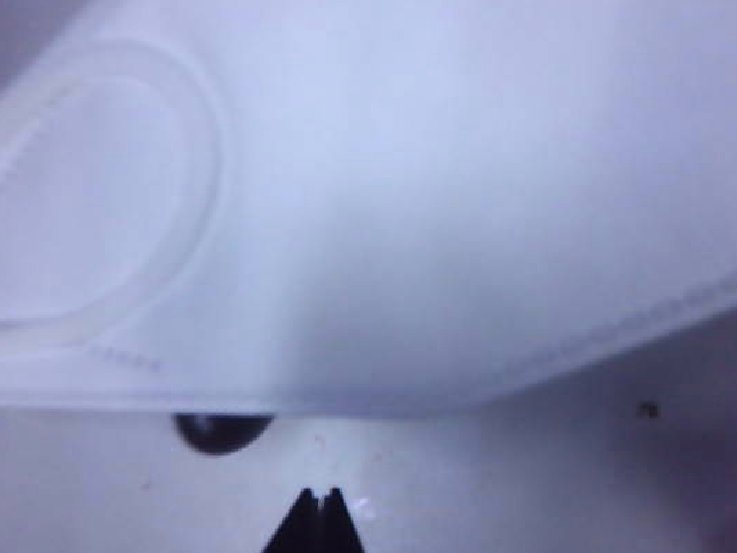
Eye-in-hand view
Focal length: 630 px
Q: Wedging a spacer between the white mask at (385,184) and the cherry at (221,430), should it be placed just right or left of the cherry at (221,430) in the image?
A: Right
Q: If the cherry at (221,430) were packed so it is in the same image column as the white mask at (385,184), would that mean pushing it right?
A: Yes
